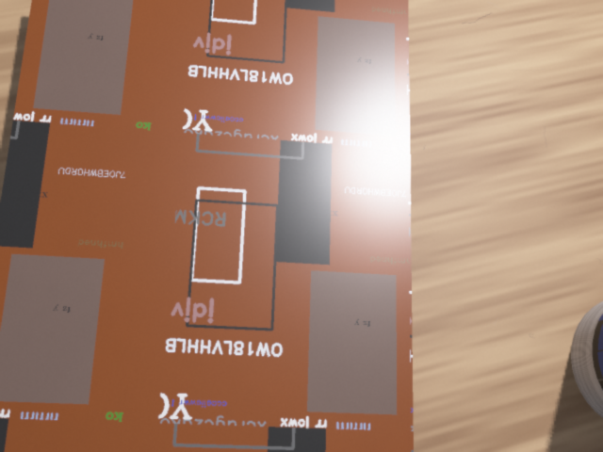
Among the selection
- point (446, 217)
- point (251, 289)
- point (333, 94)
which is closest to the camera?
point (251, 289)

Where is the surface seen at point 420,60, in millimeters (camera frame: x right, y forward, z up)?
(48, 278, 66)

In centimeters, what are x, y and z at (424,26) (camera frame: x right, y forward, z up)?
(5.0, 28.3, 8.1)

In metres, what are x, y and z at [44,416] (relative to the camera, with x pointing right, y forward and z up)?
(-0.074, 0.202, -0.055)

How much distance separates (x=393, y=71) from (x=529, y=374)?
0.12 meters

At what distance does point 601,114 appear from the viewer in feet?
0.92

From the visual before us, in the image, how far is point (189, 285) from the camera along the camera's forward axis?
217mm

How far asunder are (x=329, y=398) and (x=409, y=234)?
59 mm

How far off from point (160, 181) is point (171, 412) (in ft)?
0.24

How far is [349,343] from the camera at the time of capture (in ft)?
0.71

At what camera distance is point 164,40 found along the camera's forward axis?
0.24 meters

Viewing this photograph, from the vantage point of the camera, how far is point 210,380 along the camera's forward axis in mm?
210

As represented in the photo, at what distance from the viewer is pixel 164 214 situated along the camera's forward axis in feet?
0.73

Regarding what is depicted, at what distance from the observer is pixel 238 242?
222 mm

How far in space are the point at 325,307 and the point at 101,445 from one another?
0.08 meters

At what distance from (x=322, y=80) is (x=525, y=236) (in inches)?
3.82

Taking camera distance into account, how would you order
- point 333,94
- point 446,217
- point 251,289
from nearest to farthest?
point 251,289 < point 333,94 < point 446,217

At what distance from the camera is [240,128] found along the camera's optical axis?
233 millimetres

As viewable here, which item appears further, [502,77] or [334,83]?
[502,77]

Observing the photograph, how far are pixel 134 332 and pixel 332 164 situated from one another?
84 millimetres

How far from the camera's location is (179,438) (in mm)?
204

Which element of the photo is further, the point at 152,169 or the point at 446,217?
the point at 446,217
